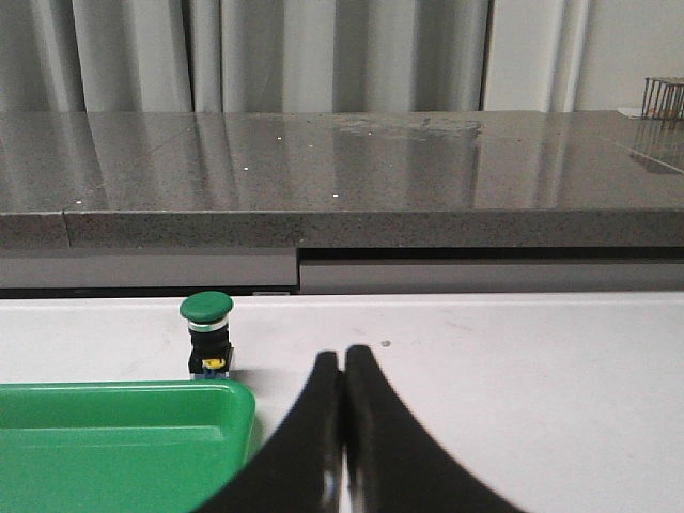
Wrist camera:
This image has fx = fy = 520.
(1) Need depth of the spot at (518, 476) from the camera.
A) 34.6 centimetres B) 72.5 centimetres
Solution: A
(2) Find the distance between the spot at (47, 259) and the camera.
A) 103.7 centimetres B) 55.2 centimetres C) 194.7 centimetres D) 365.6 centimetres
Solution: B
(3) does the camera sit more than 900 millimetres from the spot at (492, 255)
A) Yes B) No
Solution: B
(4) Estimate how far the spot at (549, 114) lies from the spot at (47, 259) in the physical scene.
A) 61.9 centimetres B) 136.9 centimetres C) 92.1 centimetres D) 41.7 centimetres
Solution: C
